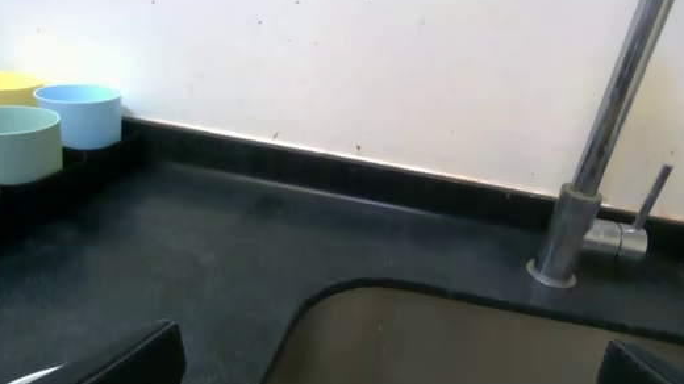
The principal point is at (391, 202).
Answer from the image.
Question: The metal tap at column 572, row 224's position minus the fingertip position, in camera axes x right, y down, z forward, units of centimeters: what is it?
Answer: (16.5, -1.5, 29.4)

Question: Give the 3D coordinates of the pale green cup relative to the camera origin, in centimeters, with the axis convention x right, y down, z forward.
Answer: (-30.8, -4.3, 35.3)

